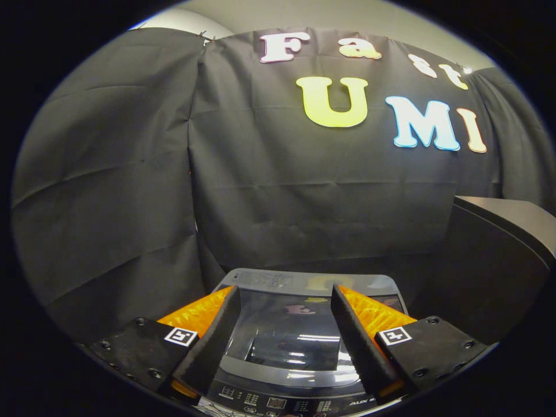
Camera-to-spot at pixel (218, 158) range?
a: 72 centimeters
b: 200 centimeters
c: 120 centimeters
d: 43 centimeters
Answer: a
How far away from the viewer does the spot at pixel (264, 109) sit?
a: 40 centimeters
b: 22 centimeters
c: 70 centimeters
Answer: c
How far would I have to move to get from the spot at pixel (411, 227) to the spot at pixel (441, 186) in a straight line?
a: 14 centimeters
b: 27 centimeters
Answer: b
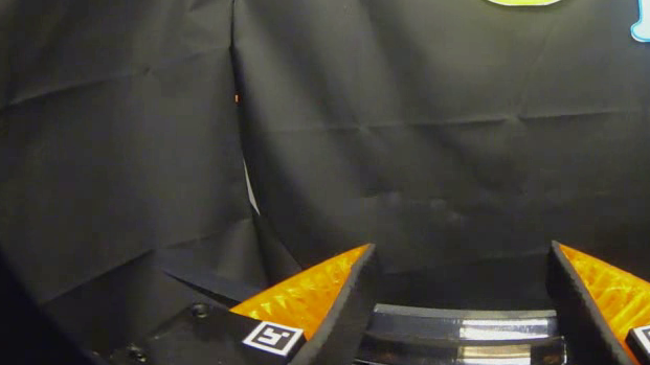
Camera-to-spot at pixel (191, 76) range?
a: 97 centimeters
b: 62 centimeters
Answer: b
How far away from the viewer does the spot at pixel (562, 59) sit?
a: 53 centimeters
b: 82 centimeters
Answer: a
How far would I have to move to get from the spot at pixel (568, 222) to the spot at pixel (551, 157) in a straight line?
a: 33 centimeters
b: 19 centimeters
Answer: b
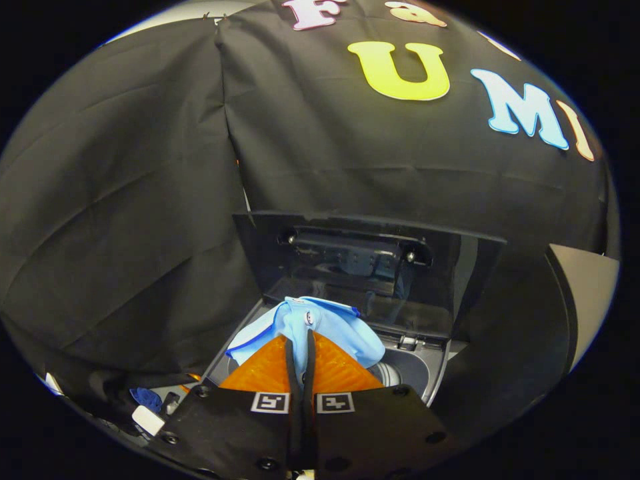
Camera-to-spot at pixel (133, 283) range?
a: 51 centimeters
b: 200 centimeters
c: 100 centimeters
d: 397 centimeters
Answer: a
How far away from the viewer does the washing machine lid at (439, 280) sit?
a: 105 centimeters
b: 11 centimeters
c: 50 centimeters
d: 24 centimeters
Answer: d
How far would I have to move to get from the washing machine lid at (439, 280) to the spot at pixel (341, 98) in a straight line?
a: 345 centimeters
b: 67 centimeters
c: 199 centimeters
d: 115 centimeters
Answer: b
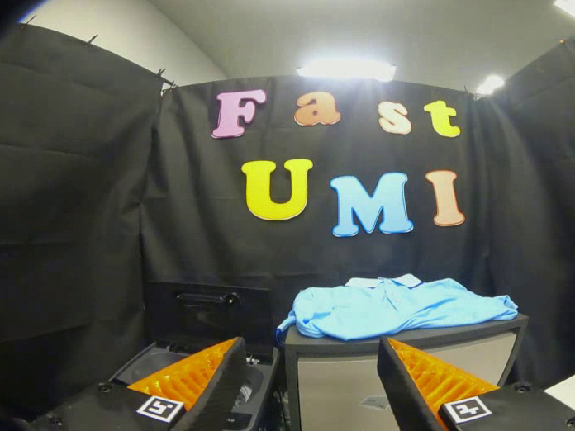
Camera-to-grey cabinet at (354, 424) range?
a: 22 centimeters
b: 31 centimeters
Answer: b
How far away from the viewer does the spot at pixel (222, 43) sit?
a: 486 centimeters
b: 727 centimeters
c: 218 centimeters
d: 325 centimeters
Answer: c
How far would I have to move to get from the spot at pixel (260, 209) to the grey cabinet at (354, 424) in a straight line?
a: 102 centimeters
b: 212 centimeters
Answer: a
